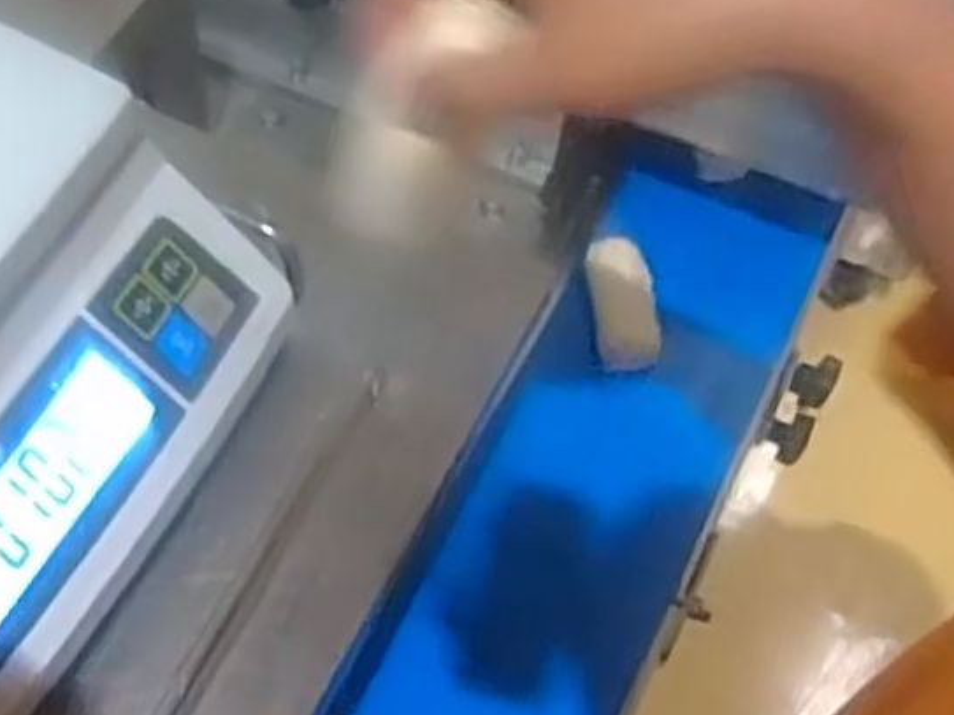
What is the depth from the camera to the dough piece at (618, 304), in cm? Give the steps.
Edge pixels: (612, 235), (635, 371)
Actual size parallel to the image plane ≈ 9.4 cm
Apparent size = √((635 - 612)² + (371 - 235)²) = 138 px
Focal length ≈ 1200 px
Distance from the camera = focal length · actual size / apparent size = 1200 · 9.4 / 138 = 81.7 cm
